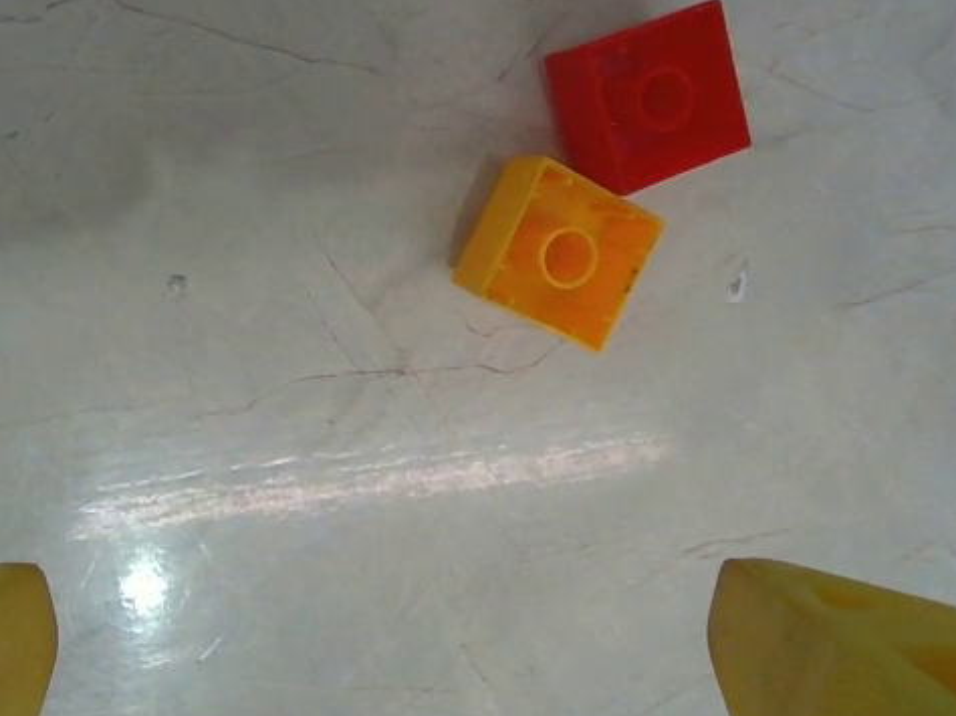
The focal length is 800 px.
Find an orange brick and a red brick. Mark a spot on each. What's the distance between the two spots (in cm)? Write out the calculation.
Orange brick: at (557, 253), depth ≈ 16.7 cm
Red brick: at (652, 95), depth ≈ 16.2 cm
Offset in the image plane ≈ 3.7 cm
Depth offset = 16.7 − 16.2 = 0.5 cm
Distance = √(offset in the image plane² + depth offset²) = √(3.7² + 0.5²) = 3.7 cm
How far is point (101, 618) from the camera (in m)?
0.180
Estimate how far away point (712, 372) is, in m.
0.202
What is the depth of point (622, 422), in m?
0.199
